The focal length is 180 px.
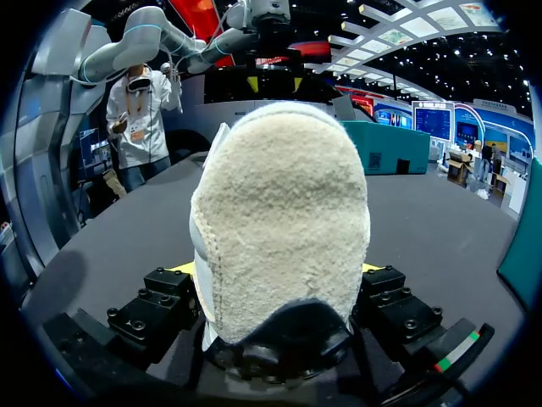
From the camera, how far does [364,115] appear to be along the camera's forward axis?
2531 millimetres

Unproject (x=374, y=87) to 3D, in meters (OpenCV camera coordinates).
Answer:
(3.604, -3.887, 4.912)

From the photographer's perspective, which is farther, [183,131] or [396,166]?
[183,131]

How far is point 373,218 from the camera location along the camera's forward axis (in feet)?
0.744

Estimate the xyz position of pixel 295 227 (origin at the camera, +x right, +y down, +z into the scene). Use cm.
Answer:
(0.6, 1.0, 5.5)

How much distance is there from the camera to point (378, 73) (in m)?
4.593

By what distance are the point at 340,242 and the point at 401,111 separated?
23.614ft

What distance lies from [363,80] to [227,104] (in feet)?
17.552

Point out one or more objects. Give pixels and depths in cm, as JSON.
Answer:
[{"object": "shoe", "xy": [279, 230], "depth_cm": 5.5}]

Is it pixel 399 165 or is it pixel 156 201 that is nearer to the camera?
pixel 156 201

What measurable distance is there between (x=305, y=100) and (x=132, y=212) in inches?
106.49

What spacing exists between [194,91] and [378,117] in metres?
5.639

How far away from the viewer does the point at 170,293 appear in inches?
2.44

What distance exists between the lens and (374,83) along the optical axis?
483.9 cm

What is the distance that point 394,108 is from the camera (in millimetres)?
4787

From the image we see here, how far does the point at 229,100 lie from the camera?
230.6cm

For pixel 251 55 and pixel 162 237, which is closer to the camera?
pixel 162 237

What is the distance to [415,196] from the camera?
0.948 feet
